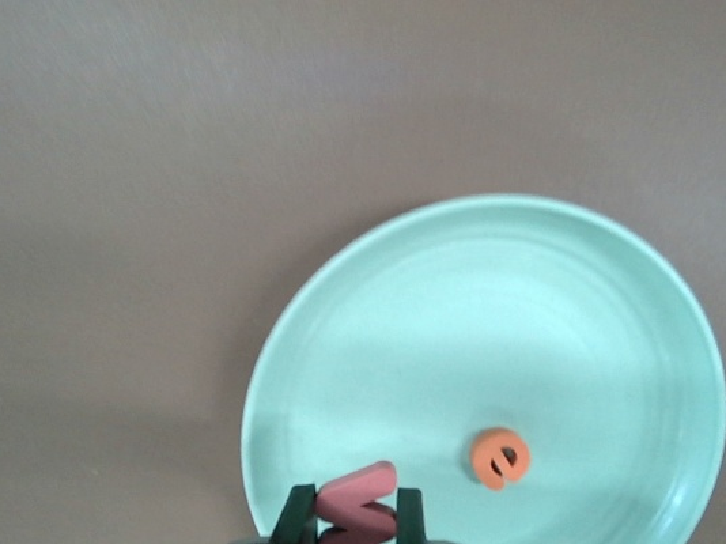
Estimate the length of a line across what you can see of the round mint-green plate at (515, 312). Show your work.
Real size ≈ 19.1 cm
Edge pixels: (270, 335), (724, 437)
Size in pixels = √((724 − 270)² + (437 − 335)²) = 465 px
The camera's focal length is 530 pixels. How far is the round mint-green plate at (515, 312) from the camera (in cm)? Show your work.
Depth = focal length × real size ÷ size in pixels = 530 × 19.1 ÷ 465 = 21.8 cm
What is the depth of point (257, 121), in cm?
20.4
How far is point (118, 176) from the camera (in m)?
0.203
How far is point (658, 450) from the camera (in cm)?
23.4
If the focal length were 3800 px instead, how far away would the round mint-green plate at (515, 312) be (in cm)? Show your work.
Depth = focal length × real size ÷ size in pixels = 3800 × 19.1 ÷ 465 = 156.1 cm
